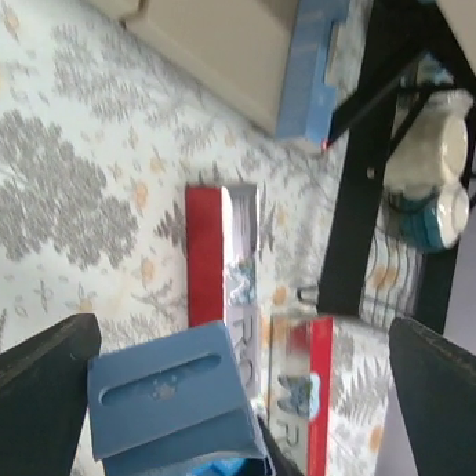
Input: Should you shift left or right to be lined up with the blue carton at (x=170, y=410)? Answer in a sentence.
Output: Horizontally, the blue carton at (x=170, y=410) is offset from the gripper to the left.
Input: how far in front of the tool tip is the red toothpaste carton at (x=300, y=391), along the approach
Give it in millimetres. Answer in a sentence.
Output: In the pointing direction, the distance still to close between the jaws and the red toothpaste carton at (x=300, y=391) is 168 mm.
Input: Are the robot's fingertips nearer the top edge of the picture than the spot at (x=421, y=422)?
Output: Yes.
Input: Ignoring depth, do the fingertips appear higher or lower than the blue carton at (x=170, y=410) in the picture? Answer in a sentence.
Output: In the picture, the fingertips appear higher than the blue carton at (x=170, y=410).
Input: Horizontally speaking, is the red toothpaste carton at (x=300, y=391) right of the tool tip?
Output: yes
